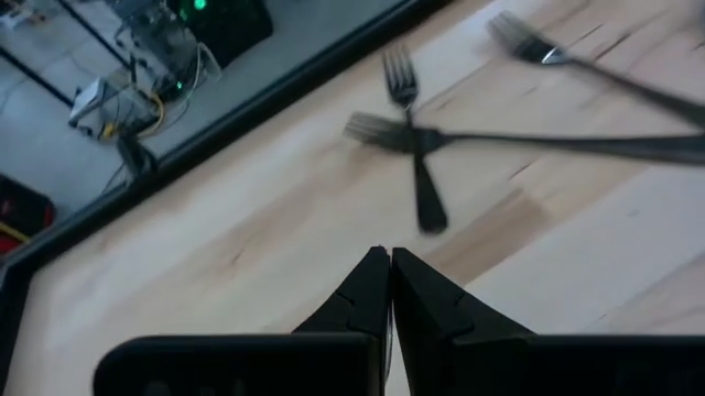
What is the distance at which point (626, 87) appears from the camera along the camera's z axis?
212 mm

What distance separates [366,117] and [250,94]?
6.615ft

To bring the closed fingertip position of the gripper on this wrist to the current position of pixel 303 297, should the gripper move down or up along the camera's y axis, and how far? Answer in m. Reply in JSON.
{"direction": "down", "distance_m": 0.038}

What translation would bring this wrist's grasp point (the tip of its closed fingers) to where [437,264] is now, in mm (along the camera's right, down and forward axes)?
(34, 15, 83)

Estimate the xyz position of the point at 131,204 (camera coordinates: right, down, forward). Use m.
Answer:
(-0.208, 0.002, 0.329)

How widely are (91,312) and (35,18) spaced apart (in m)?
3.489

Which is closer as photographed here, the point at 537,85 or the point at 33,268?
the point at 537,85

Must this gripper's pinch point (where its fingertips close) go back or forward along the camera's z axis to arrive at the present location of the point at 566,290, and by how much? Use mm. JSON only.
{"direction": "forward", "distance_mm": 53}

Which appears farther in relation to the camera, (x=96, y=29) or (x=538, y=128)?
(x=96, y=29)

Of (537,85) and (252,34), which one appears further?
(252,34)

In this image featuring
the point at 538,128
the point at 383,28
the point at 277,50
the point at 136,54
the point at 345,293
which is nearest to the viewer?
the point at 345,293

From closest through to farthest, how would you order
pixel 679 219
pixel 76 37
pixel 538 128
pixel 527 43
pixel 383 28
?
pixel 679 219
pixel 538 128
pixel 527 43
pixel 383 28
pixel 76 37

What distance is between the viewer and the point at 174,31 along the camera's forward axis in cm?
238.1

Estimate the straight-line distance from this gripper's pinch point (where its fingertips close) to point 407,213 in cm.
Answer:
11.1

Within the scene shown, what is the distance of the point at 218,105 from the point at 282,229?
2169 millimetres

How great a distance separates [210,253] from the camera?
259 millimetres

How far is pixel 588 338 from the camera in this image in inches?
1.38

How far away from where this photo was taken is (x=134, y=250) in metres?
0.294

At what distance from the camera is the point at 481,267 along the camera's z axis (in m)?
0.183

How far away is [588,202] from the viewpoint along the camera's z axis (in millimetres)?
181

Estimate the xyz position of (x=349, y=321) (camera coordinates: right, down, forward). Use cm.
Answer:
(-0.1, 2.1, 6.2)

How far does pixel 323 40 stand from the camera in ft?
6.960

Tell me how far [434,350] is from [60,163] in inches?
126.71

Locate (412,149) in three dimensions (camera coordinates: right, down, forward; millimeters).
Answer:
(38, -36, 243)

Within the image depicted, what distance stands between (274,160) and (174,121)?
7.537 feet

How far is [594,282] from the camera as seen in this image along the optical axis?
161 millimetres

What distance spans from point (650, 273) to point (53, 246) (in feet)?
1.457
